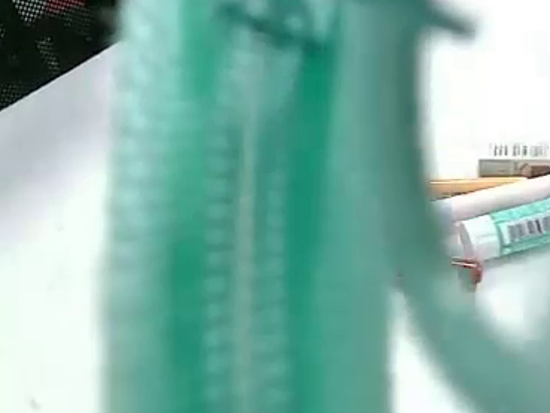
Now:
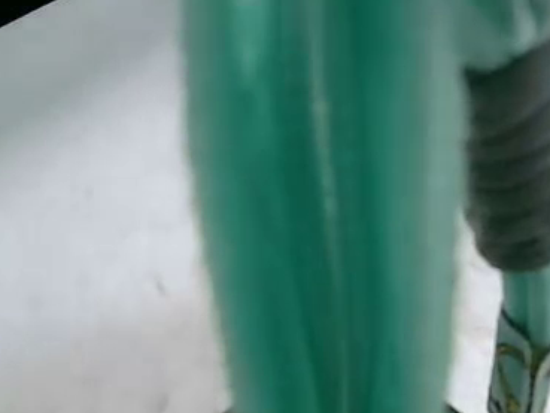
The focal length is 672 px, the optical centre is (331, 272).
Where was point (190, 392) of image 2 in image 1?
out of view
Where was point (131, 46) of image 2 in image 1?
out of view
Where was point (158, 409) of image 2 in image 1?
out of view
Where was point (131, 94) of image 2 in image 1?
out of view
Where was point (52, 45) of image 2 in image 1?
out of view
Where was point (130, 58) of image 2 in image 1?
out of view
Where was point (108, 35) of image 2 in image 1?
out of view
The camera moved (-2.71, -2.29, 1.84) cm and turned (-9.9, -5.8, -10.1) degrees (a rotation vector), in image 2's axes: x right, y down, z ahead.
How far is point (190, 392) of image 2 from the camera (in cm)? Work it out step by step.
Same point in image 1: out of view, so can't triangulate
Estimated depth ≈ 26.2 cm
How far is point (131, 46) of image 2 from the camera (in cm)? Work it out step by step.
Same point in image 1: out of view, so can't triangulate
Estimated depth ≈ 38.3 cm
